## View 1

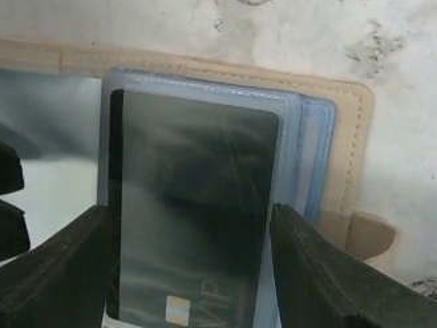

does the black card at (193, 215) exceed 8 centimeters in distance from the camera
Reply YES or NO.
YES
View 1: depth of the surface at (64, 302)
10.0 centimeters
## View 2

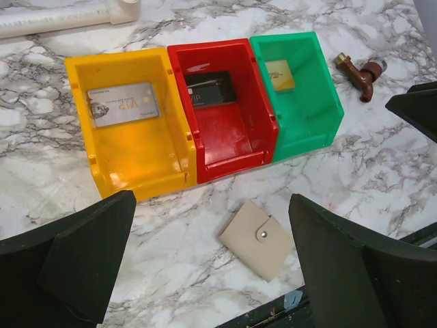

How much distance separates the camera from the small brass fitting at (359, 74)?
51.1 centimeters
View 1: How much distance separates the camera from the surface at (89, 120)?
17.3 centimeters
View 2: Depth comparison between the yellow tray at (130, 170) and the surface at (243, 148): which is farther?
the surface at (243, 148)
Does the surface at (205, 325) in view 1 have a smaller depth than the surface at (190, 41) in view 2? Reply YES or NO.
YES
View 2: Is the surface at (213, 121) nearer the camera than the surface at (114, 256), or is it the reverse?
the surface at (114, 256)
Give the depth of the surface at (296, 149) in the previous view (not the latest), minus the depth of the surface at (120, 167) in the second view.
-21.0 centimeters
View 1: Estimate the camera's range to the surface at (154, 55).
16.9 centimeters
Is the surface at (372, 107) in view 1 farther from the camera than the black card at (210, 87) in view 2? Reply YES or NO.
NO
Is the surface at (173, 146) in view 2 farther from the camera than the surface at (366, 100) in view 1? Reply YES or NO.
YES
